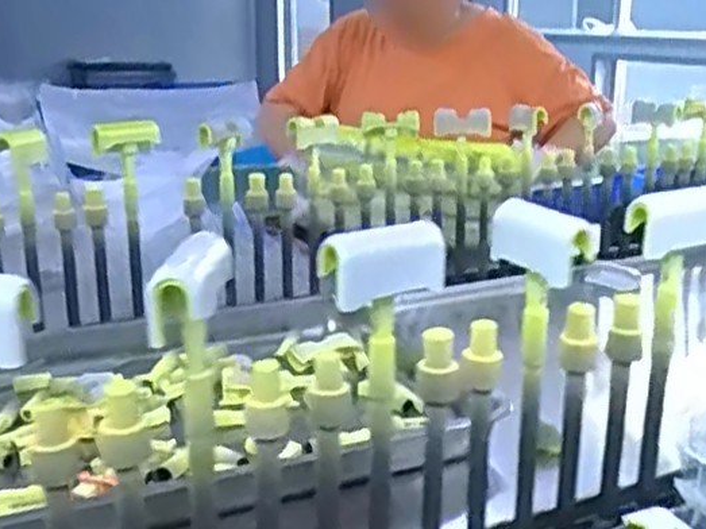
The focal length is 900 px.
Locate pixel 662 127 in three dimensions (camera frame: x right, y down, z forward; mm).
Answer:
(480, -213, 1387)

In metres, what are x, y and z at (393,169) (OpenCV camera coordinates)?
(0.056, -0.132, 1.253)

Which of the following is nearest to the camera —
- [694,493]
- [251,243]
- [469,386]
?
[469,386]

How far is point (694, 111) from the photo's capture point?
1425mm

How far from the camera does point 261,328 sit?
41.48 inches

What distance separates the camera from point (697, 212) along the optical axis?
615mm

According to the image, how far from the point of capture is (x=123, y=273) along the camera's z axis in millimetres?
1137

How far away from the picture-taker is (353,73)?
1786mm

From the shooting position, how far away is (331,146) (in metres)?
1.186

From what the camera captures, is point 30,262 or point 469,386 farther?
point 30,262

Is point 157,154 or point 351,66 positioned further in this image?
point 351,66

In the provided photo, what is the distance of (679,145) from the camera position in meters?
1.431

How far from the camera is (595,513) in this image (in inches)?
26.36

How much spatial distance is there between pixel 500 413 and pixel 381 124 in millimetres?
549

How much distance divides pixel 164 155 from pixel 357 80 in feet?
1.567

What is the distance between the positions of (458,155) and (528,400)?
71.7cm

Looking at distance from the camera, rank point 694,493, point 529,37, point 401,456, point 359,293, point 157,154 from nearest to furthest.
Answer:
point 359,293 < point 694,493 < point 401,456 < point 157,154 < point 529,37

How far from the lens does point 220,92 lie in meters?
1.802

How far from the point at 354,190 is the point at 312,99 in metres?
0.599

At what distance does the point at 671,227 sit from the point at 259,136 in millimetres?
1226

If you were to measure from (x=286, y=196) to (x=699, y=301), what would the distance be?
0.669 m

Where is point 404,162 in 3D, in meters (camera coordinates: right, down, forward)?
(0.072, -0.143, 1.268)

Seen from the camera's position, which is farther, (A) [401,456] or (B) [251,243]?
(B) [251,243]
